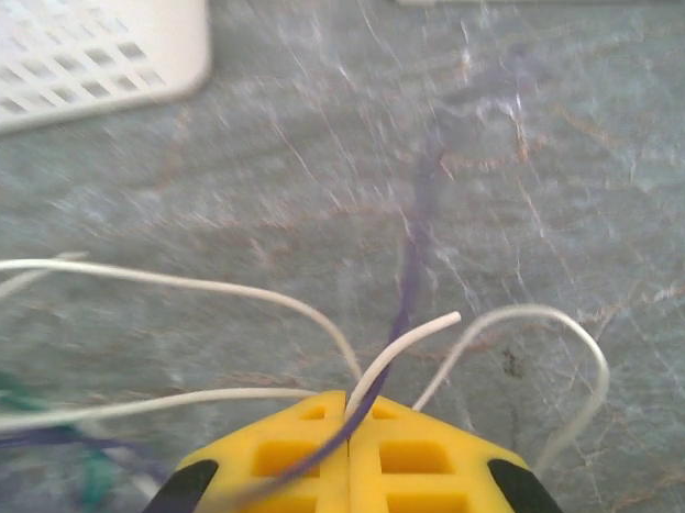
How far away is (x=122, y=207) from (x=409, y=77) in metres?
0.13

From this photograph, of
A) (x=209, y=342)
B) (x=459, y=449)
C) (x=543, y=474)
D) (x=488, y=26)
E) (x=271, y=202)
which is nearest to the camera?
(x=459, y=449)

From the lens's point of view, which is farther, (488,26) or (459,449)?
(488,26)

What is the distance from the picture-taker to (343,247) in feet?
0.49

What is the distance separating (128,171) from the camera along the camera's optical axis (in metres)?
0.17

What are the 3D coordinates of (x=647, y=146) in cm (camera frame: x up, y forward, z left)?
(4.2, 15.9, -11.6)

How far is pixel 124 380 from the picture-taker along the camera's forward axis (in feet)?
0.44

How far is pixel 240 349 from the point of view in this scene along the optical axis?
5.39 inches

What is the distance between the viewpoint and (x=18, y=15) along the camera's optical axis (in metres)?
0.12

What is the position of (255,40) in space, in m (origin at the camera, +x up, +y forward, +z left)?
(0.099, 0.195, 0.040)

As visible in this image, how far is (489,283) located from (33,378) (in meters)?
0.15

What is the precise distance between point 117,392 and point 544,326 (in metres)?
0.14

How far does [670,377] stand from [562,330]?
1.28 inches

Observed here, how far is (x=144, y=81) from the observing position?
163 millimetres

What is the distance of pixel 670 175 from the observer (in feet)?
0.50

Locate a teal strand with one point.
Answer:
(97,472)

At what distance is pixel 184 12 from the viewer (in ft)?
0.47

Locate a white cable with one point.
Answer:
(161, 277)

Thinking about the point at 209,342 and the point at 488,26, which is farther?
the point at 488,26
